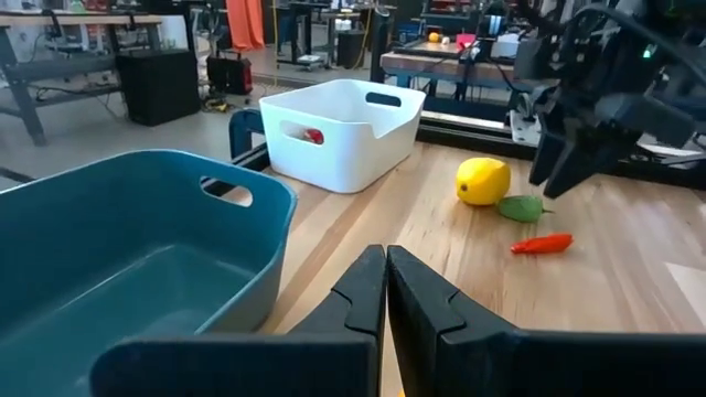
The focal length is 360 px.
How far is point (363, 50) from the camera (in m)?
5.24
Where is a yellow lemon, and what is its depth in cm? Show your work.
Location: (483, 172)
Edge pixels: (456, 181), (510, 181)
Size in pixels = 510 - 456 = 54 px
True size: about 5.5 cm
Depth = focal length * true size / size in pixels = 360 * 5.5 / 54 = 36.7 cm
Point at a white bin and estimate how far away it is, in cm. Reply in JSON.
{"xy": [368, 130], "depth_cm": 35.8}
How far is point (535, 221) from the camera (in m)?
0.36
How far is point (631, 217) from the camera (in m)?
0.38
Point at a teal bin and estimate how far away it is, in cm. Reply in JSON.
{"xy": [138, 258], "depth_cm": 26.2}
